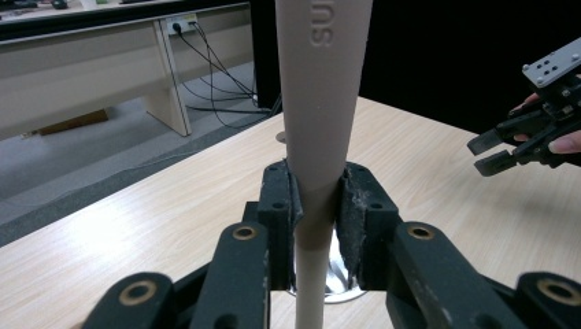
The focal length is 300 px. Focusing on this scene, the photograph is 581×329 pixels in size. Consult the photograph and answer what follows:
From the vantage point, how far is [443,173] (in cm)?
48.8

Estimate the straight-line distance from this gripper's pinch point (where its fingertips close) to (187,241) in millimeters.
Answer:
316

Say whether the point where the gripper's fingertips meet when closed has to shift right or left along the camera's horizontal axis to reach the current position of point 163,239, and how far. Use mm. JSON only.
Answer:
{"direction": "left", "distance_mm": 174}

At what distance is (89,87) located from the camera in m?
1.379

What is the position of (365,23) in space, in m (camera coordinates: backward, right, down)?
(-0.066, 0.017, -0.031)

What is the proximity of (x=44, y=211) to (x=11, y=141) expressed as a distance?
2.844ft

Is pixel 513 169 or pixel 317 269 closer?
pixel 317 269

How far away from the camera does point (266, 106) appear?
76.19 inches

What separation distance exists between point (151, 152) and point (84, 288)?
1.519m

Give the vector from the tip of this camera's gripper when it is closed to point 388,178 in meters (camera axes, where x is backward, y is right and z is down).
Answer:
(-0.363, 0.147, 0.015)

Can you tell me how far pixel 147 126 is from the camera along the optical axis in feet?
6.454

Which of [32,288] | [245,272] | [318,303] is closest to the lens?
[245,272]

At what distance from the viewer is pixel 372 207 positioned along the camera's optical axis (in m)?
0.077

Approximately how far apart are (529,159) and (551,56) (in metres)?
0.116

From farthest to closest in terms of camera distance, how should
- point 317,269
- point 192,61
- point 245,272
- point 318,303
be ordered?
point 192,61 > point 318,303 > point 317,269 > point 245,272

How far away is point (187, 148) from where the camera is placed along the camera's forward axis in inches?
68.94

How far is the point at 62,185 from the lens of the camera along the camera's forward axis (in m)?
1.488

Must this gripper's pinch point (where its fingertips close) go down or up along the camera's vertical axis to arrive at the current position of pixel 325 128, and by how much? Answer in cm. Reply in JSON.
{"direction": "up", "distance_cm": 1.7}

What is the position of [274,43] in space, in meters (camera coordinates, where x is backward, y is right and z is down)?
(-1.654, -0.089, -0.677)

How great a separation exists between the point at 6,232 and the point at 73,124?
3.037 ft

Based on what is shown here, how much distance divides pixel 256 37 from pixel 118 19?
86.8 cm

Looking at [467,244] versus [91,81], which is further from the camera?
[91,81]

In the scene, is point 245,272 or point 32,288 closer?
point 245,272

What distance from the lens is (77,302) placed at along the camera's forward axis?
316 mm

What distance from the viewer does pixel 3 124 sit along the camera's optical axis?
3.986ft

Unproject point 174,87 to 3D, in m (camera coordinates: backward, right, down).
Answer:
(-1.696, -0.663, -0.444)

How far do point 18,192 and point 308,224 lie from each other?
1.910 m
